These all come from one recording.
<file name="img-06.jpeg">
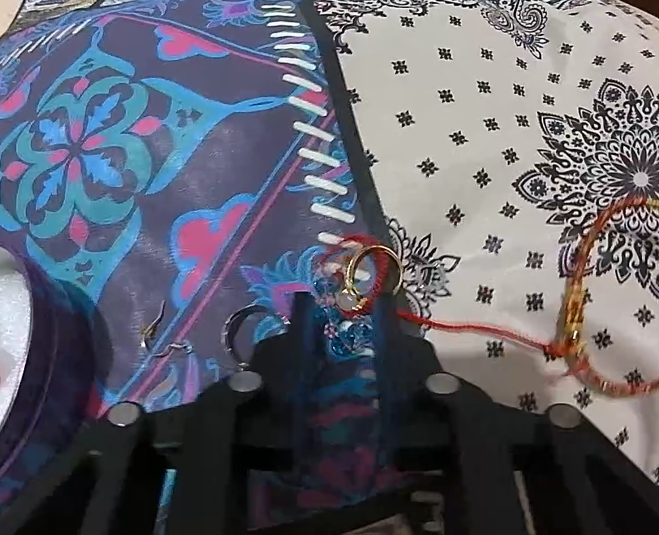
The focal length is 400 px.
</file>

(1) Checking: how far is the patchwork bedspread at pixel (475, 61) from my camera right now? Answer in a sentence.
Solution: The camera is separated from the patchwork bedspread at pixel (475, 61) by 0.152 metres.
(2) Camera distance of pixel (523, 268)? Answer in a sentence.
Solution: The distance from the camera to pixel (523, 268) is 0.130 metres.
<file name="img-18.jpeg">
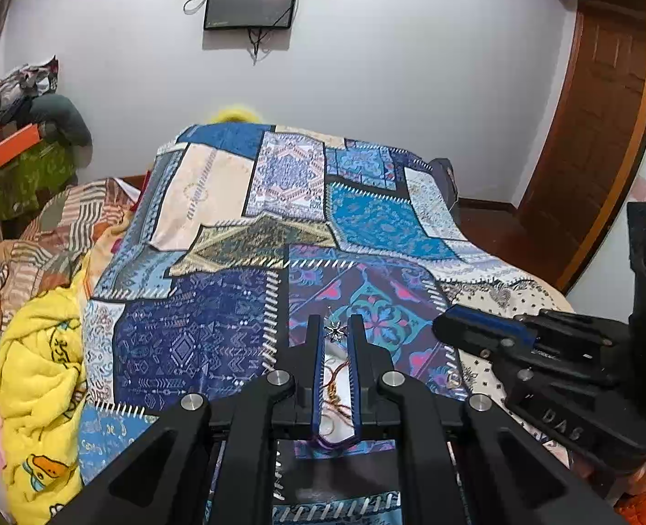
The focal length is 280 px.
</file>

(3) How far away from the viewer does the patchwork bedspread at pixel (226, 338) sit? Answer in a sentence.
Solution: Seen from the camera, the patchwork bedspread at pixel (226, 338) lies at a depth of 0.260 metres.
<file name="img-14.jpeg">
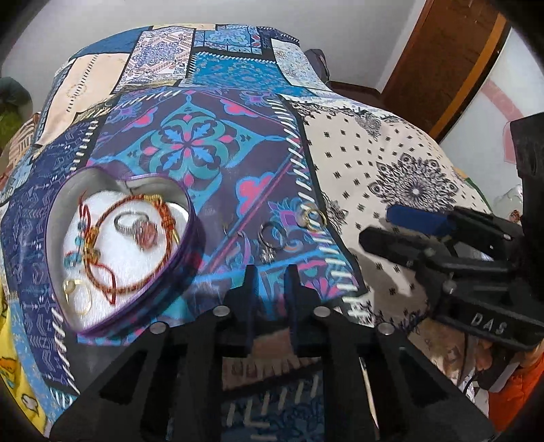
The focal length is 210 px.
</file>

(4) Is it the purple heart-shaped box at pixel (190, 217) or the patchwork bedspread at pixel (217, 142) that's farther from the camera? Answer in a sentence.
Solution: Comparing the purple heart-shaped box at pixel (190, 217) with the patchwork bedspread at pixel (217, 142), the object at greater depth is the patchwork bedspread.
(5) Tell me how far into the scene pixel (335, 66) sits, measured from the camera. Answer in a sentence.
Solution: The image puts pixel (335, 66) at a depth of 1.342 metres.
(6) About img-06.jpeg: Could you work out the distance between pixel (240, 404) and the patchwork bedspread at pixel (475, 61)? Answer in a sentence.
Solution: Going straight from pixel (240, 404) to the patchwork bedspread at pixel (475, 61) covers 0.163 metres.
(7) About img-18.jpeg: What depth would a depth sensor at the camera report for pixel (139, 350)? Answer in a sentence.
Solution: From the lens, pixel (139, 350) is about 0.248 metres away.
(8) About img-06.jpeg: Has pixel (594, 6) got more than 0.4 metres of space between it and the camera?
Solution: no
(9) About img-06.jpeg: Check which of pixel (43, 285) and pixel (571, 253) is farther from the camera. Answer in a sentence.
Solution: Checking pixel (43, 285) against pixel (571, 253), the farther from the camera turns out to be pixel (571, 253).
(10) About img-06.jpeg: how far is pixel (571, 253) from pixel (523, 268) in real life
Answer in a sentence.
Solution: The real-world distance between pixel (523, 268) and pixel (571, 253) is approximately 0.019 metres.
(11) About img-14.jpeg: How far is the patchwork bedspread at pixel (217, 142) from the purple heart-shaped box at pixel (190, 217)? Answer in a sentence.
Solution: The estimated distance from the purple heart-shaped box at pixel (190, 217) to the patchwork bedspread at pixel (217, 142) is 0.079 metres.
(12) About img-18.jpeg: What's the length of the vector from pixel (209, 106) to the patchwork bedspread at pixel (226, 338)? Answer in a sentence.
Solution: The direct distance between pixel (209, 106) and the patchwork bedspread at pixel (226, 338) works out to 1.309 metres.
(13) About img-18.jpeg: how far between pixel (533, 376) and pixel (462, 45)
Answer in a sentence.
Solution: A straight line from pixel (533, 376) to pixel (462, 45) would be 1.734 metres long.
